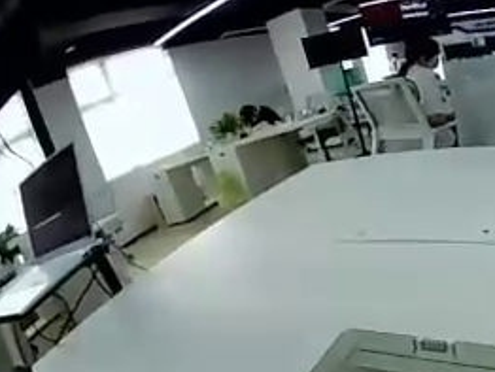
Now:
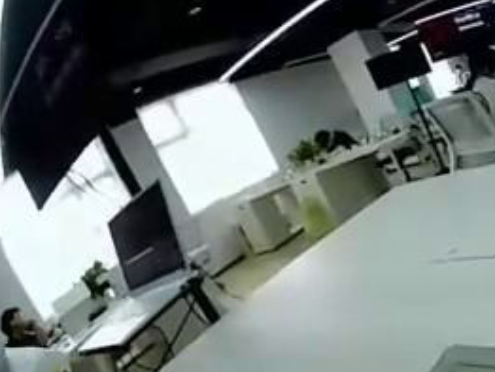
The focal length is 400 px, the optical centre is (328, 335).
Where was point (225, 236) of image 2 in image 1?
[138, 206]
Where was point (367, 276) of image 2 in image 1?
[271, 253]
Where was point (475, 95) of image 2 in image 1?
[406, 81]
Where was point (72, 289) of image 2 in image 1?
out of view
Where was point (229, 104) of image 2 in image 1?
[159, 71]
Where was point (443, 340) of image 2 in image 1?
[339, 324]
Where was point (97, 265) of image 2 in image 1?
[9, 229]
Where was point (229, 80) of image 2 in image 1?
[162, 46]
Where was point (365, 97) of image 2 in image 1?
[296, 74]
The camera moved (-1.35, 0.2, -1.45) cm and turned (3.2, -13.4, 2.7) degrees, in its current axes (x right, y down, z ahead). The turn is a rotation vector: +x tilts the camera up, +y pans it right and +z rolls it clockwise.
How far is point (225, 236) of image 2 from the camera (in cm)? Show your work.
Match in image 1: (138, 206)
Lens distortion: too large to triangulate
Estimated depth ~ 484.8 cm
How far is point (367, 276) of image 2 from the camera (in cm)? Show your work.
Match in image 1: (271, 253)
Lens distortion: small
With the camera's turn undone = (271, 253) rotated by (-3.2, 13.4, -2.7) degrees = (362, 277)
Disparity in x = 362 - 367 = -5 px, too small to triangulate
Estimated depth ~ 70.1 cm
